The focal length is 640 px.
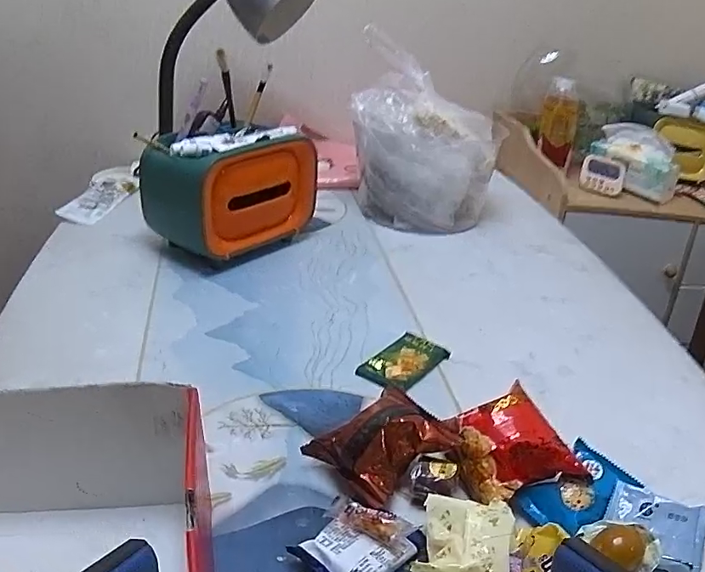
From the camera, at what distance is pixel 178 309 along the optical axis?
67.3cm

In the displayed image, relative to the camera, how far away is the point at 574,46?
46.83 inches

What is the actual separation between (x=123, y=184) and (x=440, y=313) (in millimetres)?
589

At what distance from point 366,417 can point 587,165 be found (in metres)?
0.788

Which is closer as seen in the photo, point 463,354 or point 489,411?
point 489,411

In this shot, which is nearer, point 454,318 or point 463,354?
point 463,354

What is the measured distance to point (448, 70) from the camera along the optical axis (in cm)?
118.6

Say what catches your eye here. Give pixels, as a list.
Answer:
- snacks [472,498]

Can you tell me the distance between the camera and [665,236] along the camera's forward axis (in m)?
1.041

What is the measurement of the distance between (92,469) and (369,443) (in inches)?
7.74

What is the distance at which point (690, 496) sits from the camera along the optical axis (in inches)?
18.17

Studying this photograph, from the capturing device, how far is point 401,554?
388 mm

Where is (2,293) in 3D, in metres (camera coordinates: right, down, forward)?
(-0.756, -0.009, 1.240)

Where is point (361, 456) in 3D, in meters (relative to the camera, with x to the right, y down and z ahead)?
(0.006, 0.120, 0.437)

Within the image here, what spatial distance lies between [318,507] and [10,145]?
3.371ft

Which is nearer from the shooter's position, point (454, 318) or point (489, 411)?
point (489, 411)

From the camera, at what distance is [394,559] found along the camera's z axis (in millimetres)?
383

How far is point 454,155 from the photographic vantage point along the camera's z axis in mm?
852
